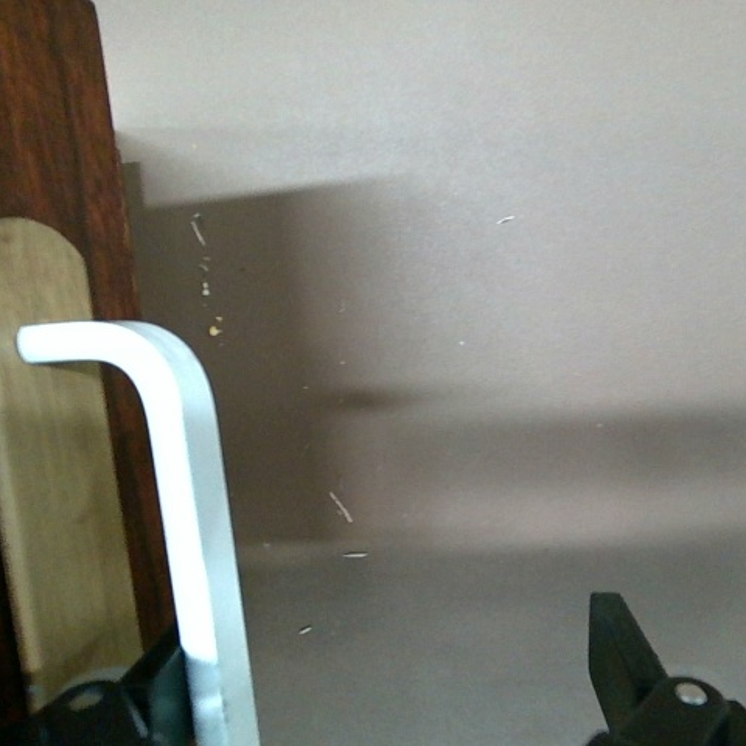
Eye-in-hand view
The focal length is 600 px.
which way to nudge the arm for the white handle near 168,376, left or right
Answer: left
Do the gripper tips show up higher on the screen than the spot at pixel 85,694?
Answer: yes
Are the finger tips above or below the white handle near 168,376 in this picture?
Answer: below
